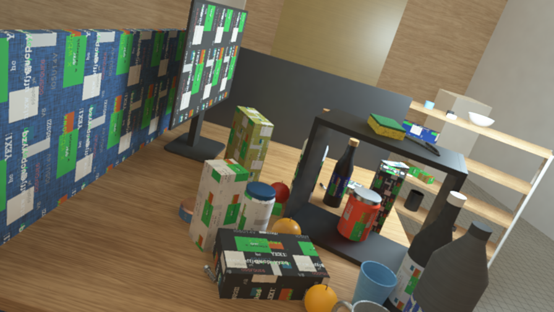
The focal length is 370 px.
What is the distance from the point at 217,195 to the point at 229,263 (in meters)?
0.14

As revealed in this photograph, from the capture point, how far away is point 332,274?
34.15 inches

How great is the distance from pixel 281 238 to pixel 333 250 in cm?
18.6

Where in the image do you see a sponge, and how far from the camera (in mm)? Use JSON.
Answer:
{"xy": [386, 127], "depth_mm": 884}

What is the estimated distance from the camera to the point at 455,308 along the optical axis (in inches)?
21.93

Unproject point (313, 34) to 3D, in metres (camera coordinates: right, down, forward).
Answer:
(0.237, -0.780, 2.369)

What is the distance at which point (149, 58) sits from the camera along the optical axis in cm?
107.0

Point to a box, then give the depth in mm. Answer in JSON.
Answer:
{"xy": [217, 200], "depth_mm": 767}

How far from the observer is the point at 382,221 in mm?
1093

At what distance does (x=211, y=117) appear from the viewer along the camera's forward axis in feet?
5.41

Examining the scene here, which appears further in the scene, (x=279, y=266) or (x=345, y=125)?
(x=345, y=125)

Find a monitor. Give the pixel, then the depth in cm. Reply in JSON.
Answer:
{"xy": [204, 74], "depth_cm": 116.0}

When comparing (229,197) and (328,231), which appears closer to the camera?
(229,197)

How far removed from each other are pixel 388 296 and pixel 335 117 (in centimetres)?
43.2

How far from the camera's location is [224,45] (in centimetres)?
126.3

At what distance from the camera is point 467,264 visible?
547 mm

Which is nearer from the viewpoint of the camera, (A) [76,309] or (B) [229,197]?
(A) [76,309]

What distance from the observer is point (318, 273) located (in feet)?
2.46

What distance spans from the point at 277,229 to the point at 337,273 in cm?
17.7

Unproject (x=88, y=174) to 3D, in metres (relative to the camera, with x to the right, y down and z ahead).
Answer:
(-0.470, 0.047, 0.913)
